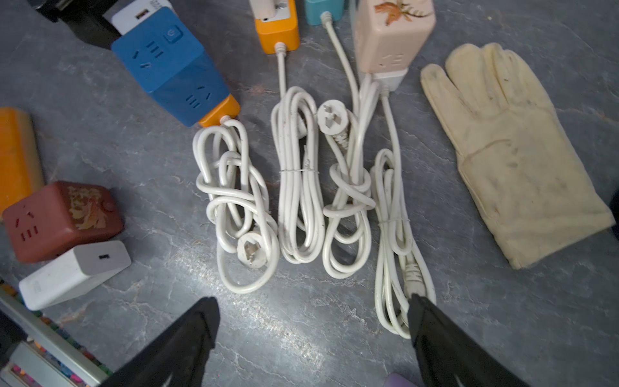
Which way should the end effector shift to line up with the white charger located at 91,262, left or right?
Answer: Confirmed: left.
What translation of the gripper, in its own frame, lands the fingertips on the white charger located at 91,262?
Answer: Shift 0.214 m to the left, 0.065 m down and 0.094 m forward.
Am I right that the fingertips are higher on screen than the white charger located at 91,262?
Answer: No.
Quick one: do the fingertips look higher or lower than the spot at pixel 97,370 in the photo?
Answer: In the photo, the fingertips appear higher than the spot at pixel 97,370.
